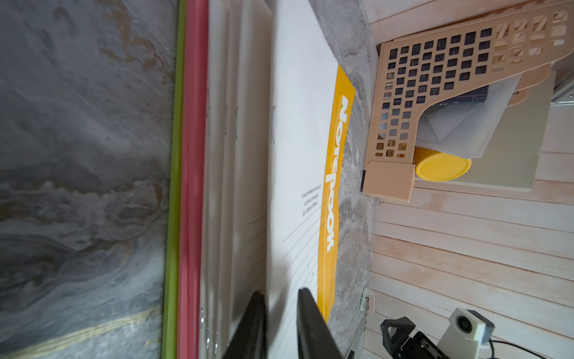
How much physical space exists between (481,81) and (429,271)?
569 millimetres

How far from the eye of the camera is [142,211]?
0.09 m

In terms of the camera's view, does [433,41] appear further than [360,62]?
Yes

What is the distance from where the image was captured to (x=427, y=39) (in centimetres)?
39.6

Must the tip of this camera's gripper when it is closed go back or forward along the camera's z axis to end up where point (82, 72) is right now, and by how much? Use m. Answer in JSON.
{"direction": "back", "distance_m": 0.023}

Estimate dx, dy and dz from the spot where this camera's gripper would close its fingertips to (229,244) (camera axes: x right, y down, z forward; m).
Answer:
(-0.025, -0.023, 0.001)

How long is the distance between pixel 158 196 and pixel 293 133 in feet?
0.23

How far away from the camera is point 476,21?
0.36 metres

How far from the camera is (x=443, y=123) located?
395 mm

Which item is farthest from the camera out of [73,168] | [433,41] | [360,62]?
[433,41]

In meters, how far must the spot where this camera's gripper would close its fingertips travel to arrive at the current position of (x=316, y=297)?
0.07

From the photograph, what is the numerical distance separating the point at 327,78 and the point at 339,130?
0.175 ft

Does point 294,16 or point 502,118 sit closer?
point 294,16

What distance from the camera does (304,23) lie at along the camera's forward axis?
0.318 ft

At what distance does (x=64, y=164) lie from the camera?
0.07 m

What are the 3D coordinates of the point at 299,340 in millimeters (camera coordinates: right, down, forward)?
(7, 58, 79)

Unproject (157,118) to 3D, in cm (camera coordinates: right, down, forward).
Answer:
(-5.8, -2.9, 9.5)

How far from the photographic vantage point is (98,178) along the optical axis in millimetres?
80

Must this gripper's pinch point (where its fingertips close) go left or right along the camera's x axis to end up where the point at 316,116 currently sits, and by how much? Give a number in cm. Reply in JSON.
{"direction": "right", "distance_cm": 2.1}

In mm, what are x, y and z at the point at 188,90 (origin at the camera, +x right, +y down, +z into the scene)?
(-43, -40, 93)

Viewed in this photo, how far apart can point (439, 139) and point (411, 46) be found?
187mm

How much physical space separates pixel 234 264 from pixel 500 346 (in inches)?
35.80

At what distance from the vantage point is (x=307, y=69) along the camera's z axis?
10.6 centimetres

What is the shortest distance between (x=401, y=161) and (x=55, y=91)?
0.46 m

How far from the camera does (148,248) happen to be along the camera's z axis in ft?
0.32

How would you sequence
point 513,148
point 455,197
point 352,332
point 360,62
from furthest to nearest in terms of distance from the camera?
point 455,197 → point 352,332 → point 513,148 → point 360,62

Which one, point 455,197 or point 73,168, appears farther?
point 455,197
